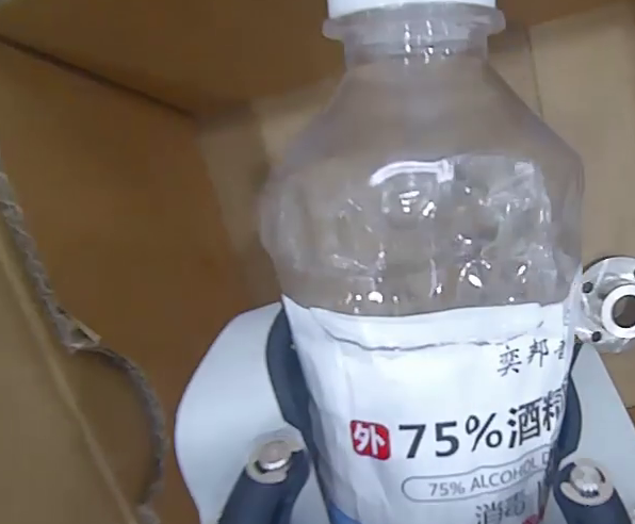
[INFO] the point at (314,363) camera depth (metres): 0.099
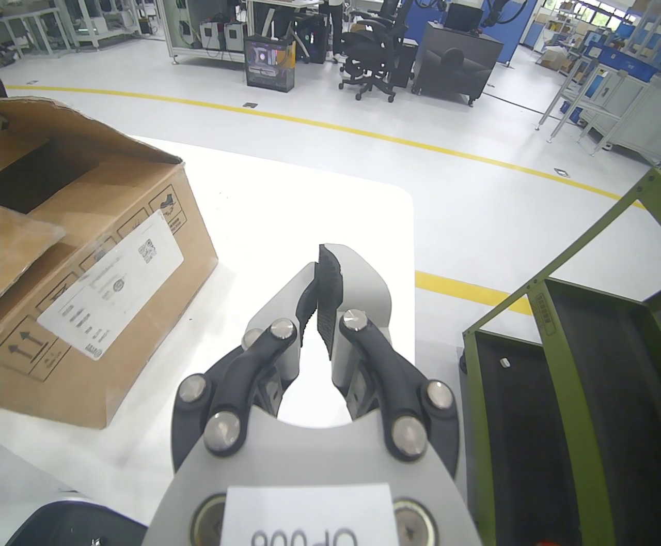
[INFO] the green rack @ (574,455) camera depth (metres): 0.418
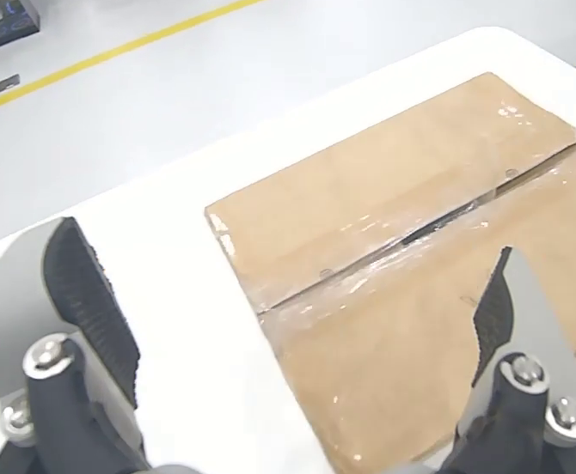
[INFO] the point at (175,395) camera depth (metres): 0.424
